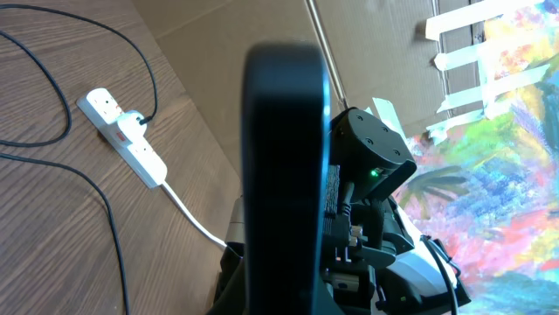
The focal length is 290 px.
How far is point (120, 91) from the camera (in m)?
0.589
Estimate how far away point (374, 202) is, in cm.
25.1
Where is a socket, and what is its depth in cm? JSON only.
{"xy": [98, 104], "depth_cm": 48.0}
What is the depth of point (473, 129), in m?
0.934
